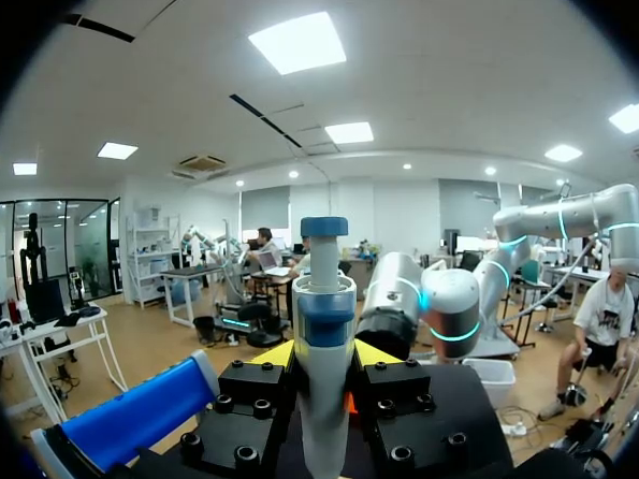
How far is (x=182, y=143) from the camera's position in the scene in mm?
2674

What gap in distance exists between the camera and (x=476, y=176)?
4.196 meters

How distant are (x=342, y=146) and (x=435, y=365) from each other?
3527 mm

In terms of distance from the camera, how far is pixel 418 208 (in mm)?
4949

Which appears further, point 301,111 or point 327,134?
point 327,134

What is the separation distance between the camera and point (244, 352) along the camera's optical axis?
2.078 m

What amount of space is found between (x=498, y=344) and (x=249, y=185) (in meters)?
5.900

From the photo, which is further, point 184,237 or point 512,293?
point 512,293

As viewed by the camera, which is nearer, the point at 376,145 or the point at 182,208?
the point at 376,145

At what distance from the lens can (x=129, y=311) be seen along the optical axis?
2.821 metres

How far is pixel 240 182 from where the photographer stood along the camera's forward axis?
5.162 m

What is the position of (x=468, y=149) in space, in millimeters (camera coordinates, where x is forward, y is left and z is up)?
(3022, -2484, 1561)

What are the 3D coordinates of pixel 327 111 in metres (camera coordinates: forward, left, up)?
(2.388, -0.084, 1.520)

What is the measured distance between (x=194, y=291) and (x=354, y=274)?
10.067 feet

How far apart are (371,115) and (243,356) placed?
3.082 meters

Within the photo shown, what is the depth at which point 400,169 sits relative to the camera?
4.376m

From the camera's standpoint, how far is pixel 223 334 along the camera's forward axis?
2.487 m

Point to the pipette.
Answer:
(322, 352)
